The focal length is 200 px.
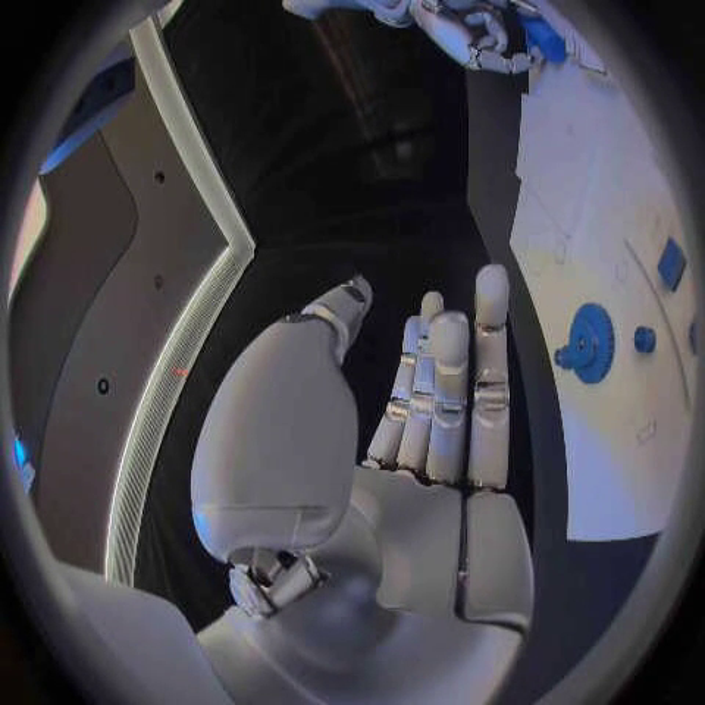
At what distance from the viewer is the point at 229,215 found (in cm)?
112.9

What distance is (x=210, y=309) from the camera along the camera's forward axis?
100.1cm

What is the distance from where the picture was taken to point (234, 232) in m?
1.154

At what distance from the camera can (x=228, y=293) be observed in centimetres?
109.3

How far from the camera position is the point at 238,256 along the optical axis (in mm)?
1170

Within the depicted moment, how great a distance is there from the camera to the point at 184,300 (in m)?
0.915

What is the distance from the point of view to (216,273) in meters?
1.050

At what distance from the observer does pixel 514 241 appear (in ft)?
0.898

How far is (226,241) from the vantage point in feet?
3.708
